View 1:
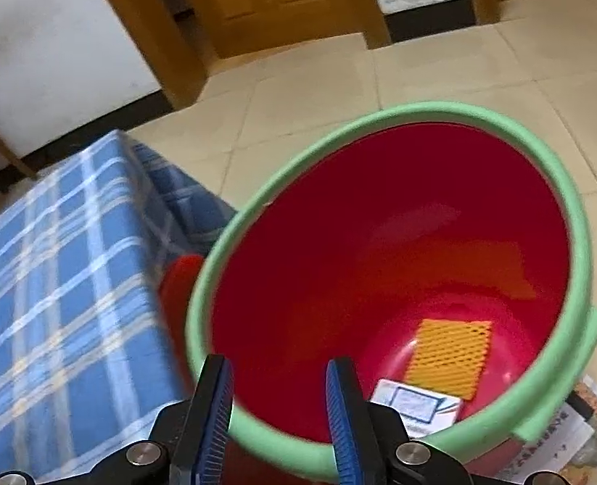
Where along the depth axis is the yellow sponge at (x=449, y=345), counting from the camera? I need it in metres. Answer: It's 0.432 meters away.
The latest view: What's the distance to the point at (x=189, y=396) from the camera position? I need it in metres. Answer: I'd say 0.210 meters.
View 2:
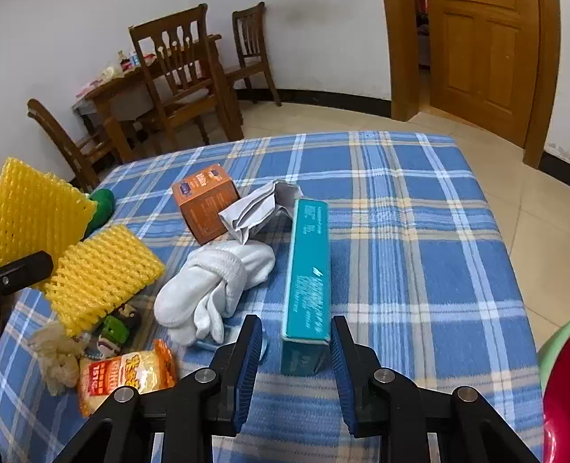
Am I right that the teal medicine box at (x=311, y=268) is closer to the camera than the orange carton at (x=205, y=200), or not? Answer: yes
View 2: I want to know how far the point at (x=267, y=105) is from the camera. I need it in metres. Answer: Roughly 2.231 meters.
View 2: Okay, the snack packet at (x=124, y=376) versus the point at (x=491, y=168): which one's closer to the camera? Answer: Pretty sure it's the snack packet at (x=124, y=376).
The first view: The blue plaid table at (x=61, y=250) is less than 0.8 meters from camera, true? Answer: yes
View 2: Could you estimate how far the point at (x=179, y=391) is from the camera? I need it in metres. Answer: Roughly 0.066 meters from the viewpoint.
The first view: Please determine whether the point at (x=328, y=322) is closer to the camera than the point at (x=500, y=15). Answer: yes
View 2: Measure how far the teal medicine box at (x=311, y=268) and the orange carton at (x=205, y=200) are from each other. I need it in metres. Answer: Somewhere around 0.119 meters.
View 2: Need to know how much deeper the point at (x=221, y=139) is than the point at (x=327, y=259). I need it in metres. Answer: Estimated 1.724 meters.
